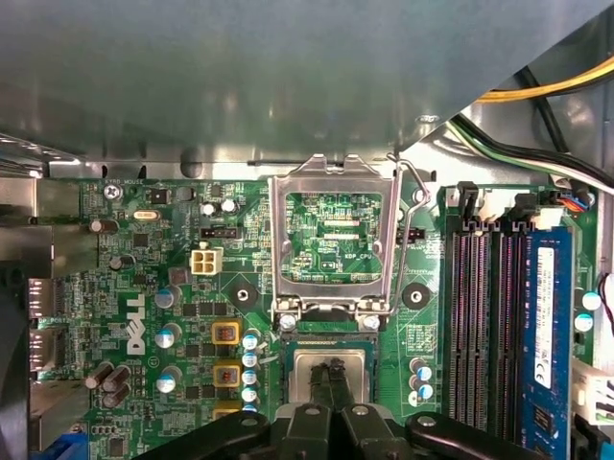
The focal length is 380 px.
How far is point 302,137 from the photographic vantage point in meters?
0.123

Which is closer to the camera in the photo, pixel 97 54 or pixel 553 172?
pixel 97 54

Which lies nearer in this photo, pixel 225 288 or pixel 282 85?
pixel 282 85

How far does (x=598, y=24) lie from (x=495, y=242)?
115 millimetres

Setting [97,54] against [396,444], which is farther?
[396,444]

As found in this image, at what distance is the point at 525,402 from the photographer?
0.158m

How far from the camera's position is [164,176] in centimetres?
17.0

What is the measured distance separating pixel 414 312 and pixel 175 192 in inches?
4.60

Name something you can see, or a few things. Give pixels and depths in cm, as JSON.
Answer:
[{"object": "cpu", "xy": [302, 377], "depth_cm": 15.9}, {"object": "blue-labelled memory stick", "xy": [549, 317], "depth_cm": 14.3}]

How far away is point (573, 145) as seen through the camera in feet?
0.581

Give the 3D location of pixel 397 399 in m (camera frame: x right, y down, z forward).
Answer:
(0.040, 0.073, 0.167)

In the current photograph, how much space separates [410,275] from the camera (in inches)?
6.54

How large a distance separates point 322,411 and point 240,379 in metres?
0.063

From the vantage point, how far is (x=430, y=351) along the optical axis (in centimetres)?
16.7

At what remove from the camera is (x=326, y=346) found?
161 mm

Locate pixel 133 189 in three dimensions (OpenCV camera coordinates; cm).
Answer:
(-7.5, -2.0, 16.2)

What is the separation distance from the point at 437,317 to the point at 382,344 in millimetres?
27

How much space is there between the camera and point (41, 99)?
86 millimetres
